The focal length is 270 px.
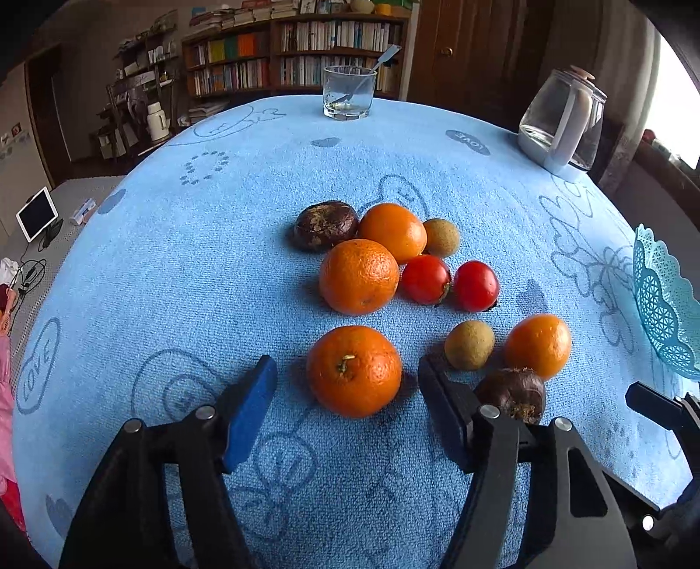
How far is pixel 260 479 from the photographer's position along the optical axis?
0.087 m

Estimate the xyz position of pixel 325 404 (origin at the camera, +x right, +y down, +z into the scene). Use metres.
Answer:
(-0.009, 0.046, 0.100)

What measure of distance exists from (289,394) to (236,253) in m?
0.094

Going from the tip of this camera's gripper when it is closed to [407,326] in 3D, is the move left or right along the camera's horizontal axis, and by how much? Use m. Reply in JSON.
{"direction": "right", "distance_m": 0.032}

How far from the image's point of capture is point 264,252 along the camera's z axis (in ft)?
0.529

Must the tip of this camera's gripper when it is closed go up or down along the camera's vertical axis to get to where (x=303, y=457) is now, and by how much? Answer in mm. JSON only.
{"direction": "down", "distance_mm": 36}

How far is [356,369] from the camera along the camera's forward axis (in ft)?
0.307

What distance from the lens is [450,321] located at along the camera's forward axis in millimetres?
144

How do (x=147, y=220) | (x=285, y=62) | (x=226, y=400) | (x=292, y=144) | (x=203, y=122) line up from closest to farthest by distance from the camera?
(x=226, y=400) < (x=147, y=220) < (x=292, y=144) < (x=203, y=122) < (x=285, y=62)

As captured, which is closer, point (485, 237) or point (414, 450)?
point (414, 450)

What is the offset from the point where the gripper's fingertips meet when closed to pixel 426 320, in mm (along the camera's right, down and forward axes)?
(44, -17, 13)

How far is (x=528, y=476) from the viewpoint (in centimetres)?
8.7

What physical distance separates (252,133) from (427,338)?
29.6 cm

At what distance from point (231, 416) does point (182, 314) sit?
85mm

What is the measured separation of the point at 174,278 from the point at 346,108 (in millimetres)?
323

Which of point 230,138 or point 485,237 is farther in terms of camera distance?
point 230,138

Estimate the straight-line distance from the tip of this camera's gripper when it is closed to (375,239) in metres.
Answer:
0.067

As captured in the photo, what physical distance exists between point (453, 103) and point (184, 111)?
2019 mm

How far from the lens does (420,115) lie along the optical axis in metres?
0.362

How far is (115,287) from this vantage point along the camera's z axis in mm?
131

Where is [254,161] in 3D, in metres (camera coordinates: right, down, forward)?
(-0.088, -0.121, 0.225)

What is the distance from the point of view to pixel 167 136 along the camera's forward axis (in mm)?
1237

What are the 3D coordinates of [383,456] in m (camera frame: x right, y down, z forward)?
(0.016, 0.072, 0.099)

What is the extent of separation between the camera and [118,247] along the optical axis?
0.150 m

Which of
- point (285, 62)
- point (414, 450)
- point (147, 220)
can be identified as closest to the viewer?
point (414, 450)

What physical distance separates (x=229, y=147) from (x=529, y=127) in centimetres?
49.5

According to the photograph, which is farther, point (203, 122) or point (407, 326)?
point (203, 122)
